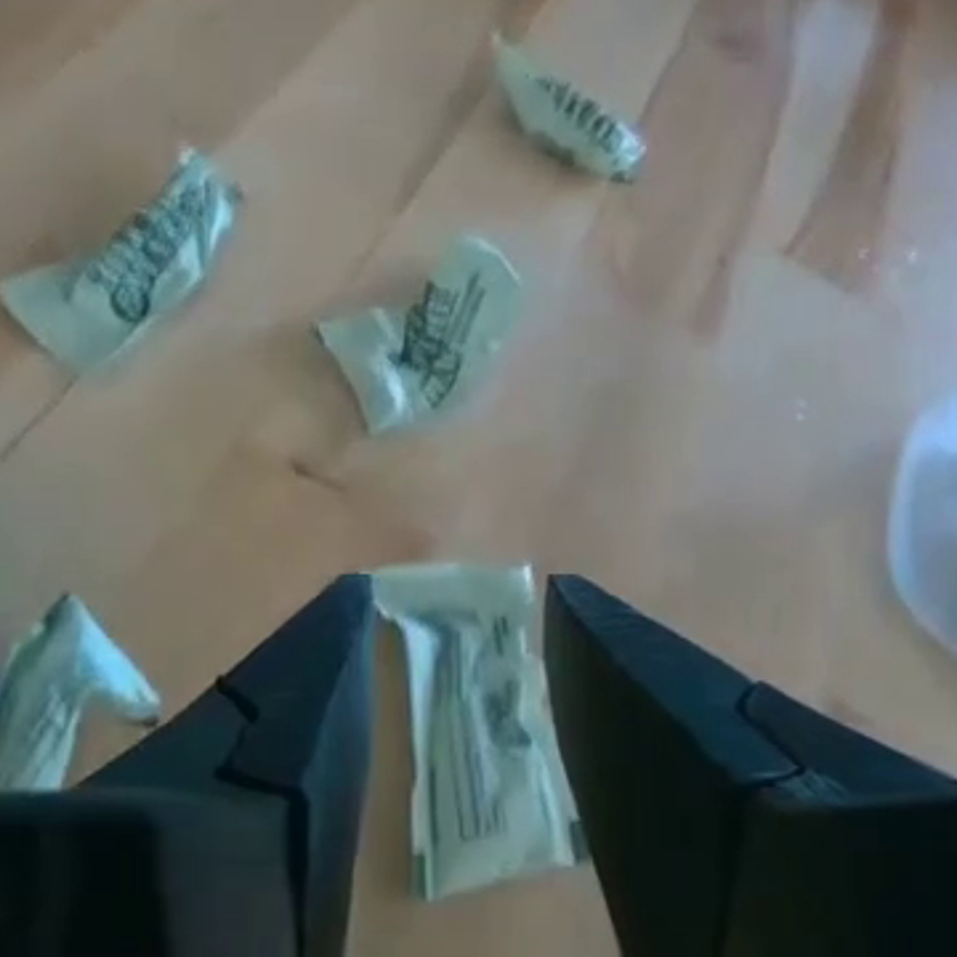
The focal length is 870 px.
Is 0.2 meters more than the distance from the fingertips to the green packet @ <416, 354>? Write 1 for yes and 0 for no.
1
